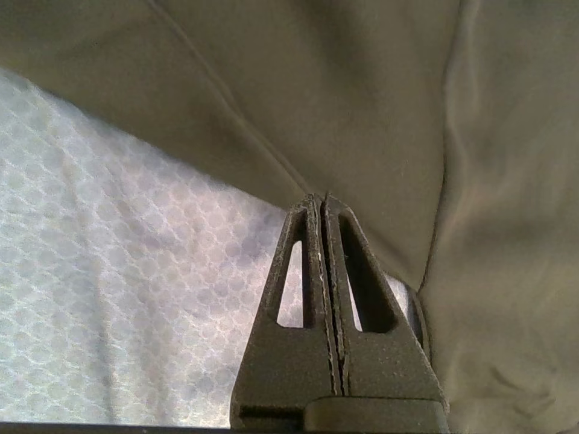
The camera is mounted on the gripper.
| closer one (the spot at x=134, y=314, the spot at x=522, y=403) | The spot at x=134, y=314. |
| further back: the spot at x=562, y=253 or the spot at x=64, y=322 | The spot at x=562, y=253. |
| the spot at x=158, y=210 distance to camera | 6 inches. |
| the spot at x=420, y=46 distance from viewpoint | 8 inches. |
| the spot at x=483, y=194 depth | 9 inches. |
